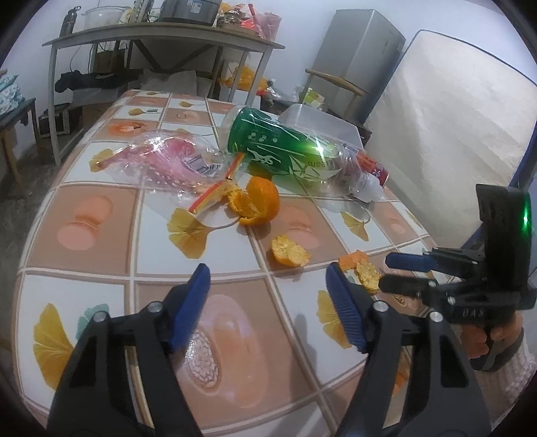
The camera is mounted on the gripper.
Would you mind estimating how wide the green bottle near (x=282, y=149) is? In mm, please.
I'd put it at 62 mm.
